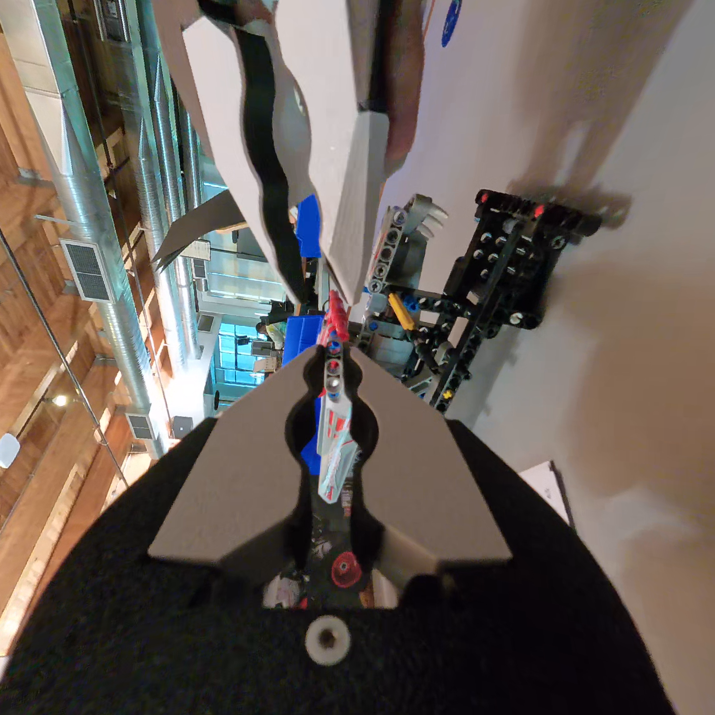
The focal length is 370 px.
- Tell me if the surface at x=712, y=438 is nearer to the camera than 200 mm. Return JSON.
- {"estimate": true}
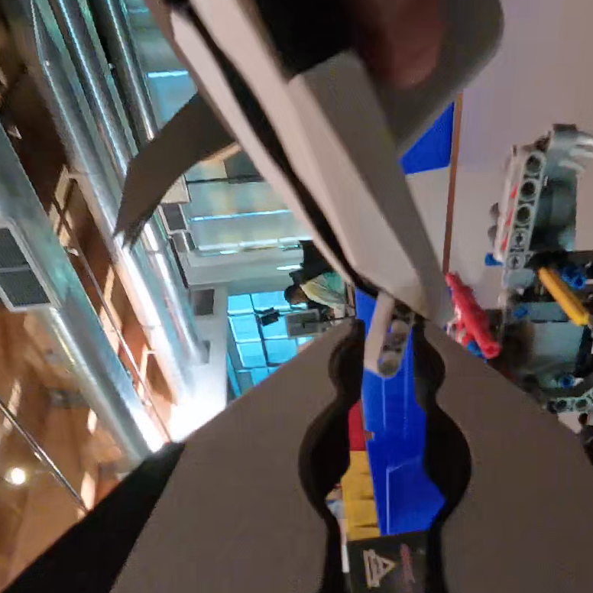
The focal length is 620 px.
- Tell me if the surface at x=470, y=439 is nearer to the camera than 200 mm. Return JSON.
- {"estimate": true}
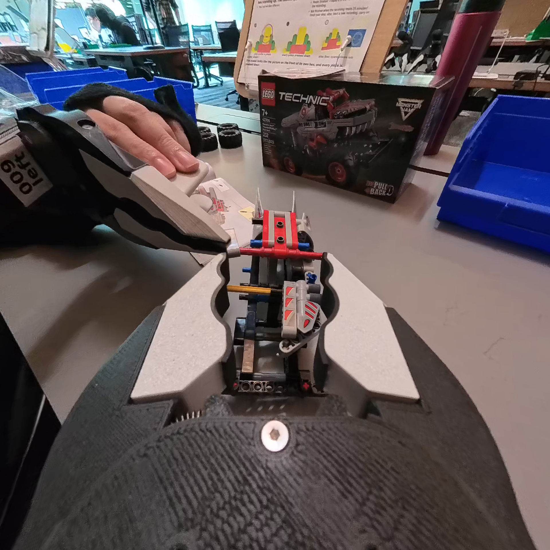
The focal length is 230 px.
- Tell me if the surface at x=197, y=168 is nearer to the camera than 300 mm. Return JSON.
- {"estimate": true}
